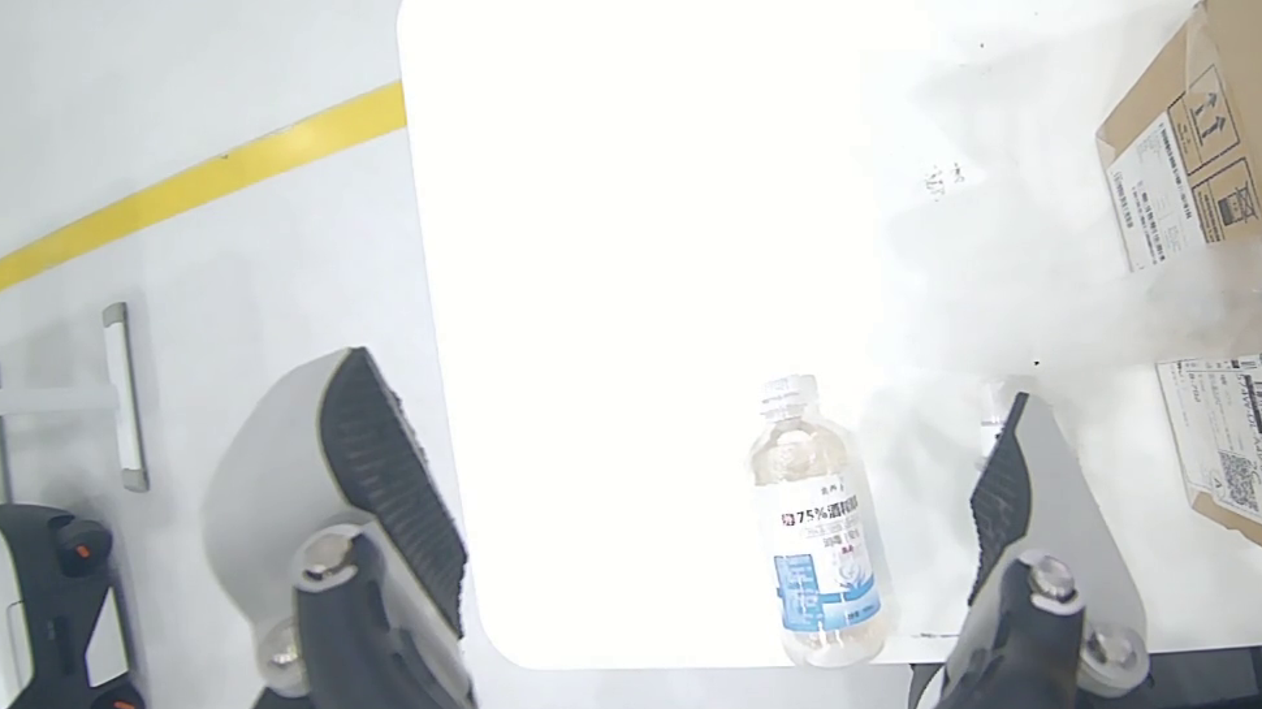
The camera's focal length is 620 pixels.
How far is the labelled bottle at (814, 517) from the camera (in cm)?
37.4
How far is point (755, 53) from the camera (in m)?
0.438
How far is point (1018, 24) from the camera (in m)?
0.387
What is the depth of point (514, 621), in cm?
50.5
